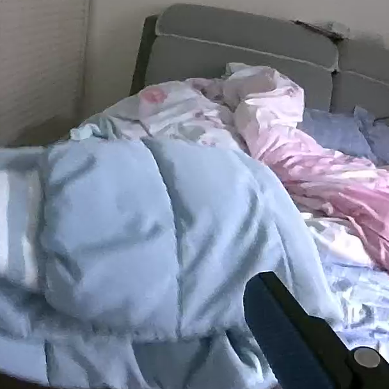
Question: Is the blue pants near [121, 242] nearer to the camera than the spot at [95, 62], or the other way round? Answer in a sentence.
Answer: Comparing the spot at [95, 62] and the blue pants near [121, 242], the smaller distance from the camera belongs to the blue pants near [121, 242].

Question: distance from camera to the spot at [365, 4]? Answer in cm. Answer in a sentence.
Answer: Looking through the camera, the spot at [365, 4] is about 177.8 centimeters away.

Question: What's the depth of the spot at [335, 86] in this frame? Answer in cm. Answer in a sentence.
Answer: The estimated depth of the spot at [335, 86] from the camera is 174.4 centimeters.

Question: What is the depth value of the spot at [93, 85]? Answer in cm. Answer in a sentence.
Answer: The z-distance from the camera to the spot at [93, 85] is 218.1 centimeters.

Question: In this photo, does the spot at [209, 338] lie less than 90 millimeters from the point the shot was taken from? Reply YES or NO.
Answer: NO

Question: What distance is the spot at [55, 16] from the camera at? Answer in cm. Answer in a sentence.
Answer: From where the picture was taken, the spot at [55, 16] is about 166.7 centimeters away.

